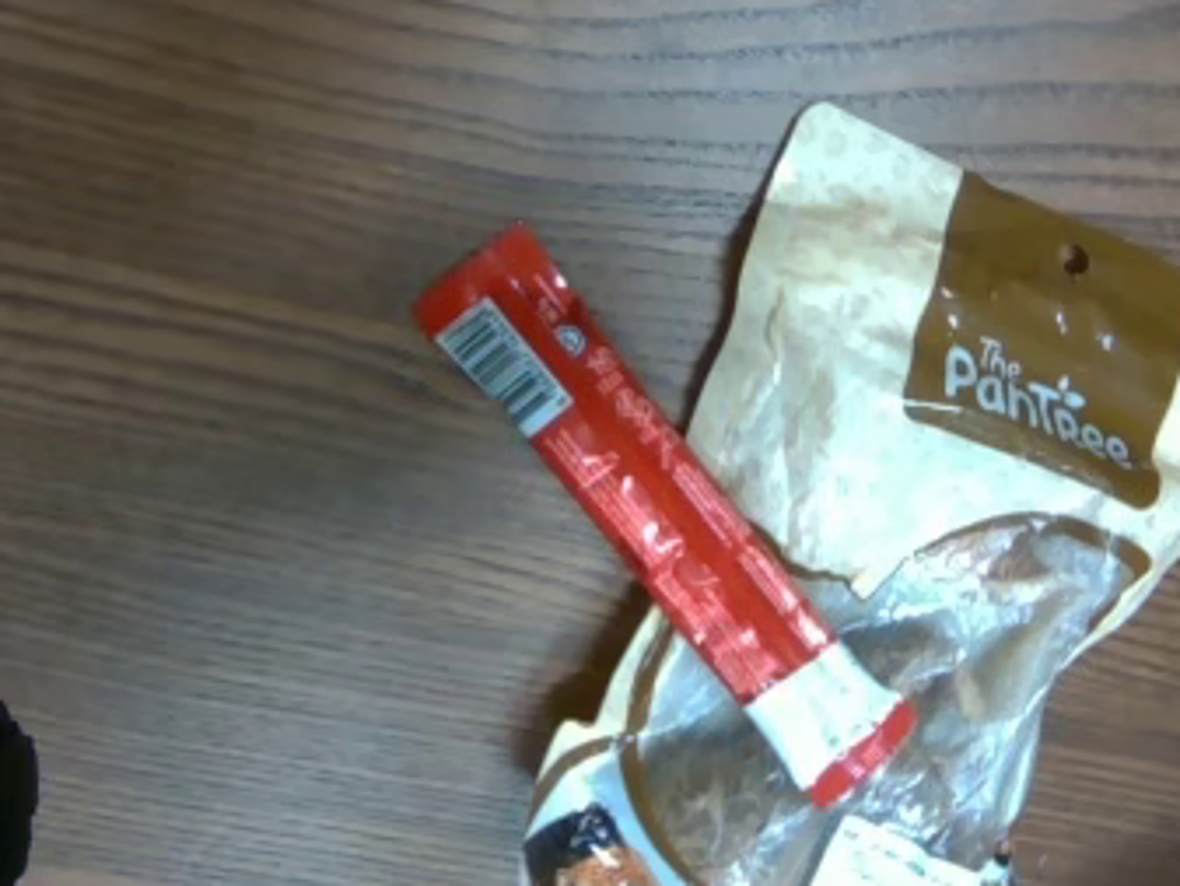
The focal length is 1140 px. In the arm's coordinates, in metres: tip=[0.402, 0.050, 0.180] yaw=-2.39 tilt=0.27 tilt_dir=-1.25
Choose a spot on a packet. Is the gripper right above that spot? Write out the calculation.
Packet: at (1003, 407)
Spot straight below the gripper: (531, 348)
Offset right in the image ≈ 0.107 m
Offset up in the image ≈ -0.012 m
Image right, in the arm's axes = (cos(yaw), sin(yaw)) = (cos(-2.39), sin(-2.39)) = (-0.731, -0.683)
Image up, in the arm's axes = (-sin(yaw), cos(yaw)) = (0.683, -0.731)
Move = offset right × image right + offset up × image up = 0.107 × (-0.731, -0.683) + (-0.012) × (0.683, -0.731) = (-0.086, -0.064) m
Target = tip + move = (0.402, 0.050) + (-0.086, -0.064) = (0.316, -0.014) m
Length of the move = √((-0.086)² + (-0.064)²) = 0.107 m
Lined up (within 0.02 m)? 0.107 ≥ 0.02, so no
